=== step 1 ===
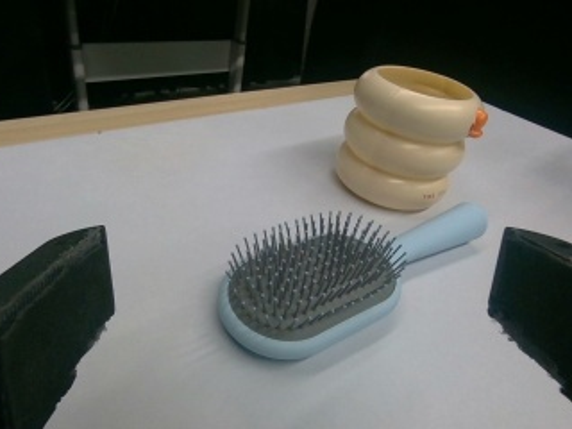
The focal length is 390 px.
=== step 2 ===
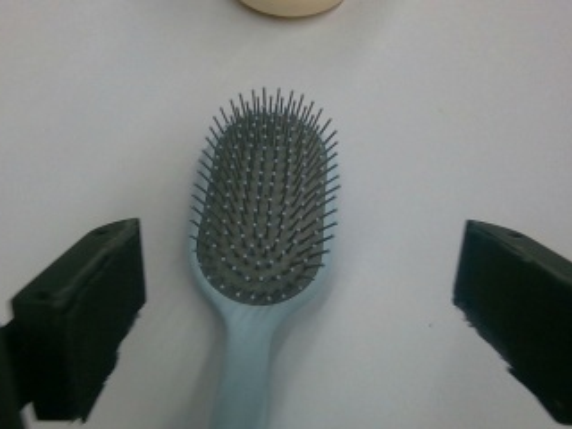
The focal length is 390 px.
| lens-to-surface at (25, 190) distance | 21.4 cm |
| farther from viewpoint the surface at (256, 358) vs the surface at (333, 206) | the surface at (333, 206) |
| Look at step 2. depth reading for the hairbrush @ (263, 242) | 18.4 cm |
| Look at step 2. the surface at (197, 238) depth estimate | 19.2 cm |
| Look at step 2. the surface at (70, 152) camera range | 22.5 cm |
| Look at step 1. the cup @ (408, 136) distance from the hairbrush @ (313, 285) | 15.3 cm |
